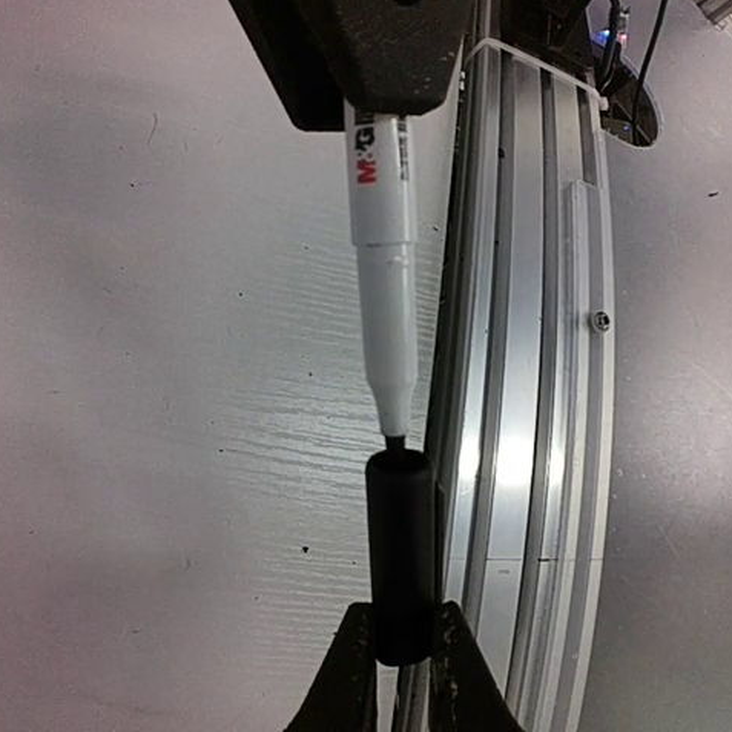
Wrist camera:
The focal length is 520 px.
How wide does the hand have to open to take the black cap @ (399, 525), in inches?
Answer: About 0.4 inches.
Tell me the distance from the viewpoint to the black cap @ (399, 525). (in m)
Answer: About 0.079 metres.
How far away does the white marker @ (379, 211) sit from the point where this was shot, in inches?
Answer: About 2.8 inches.
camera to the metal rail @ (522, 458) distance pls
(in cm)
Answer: About 23.1 centimetres.
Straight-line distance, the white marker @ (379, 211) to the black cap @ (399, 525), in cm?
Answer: About 4.8 centimetres.
